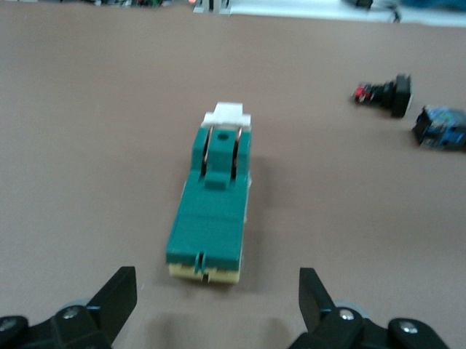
how wide is the load switch, more than 2.4 cm?
Yep
What's the camera depth reading for the load switch? Roughly is fine.
~18 cm
